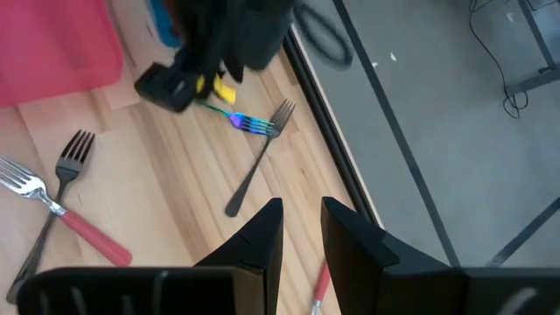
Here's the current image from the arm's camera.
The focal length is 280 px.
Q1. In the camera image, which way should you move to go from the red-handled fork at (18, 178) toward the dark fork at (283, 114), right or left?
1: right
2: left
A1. 1

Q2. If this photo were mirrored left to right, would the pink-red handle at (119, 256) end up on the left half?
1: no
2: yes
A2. 1

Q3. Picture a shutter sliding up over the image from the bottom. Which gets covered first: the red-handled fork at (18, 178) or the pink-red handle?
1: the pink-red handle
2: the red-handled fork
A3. 1

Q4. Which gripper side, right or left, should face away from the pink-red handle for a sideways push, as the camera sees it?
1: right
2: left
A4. 1

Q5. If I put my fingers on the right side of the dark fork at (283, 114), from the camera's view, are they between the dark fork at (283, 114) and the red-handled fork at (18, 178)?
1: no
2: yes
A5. 1

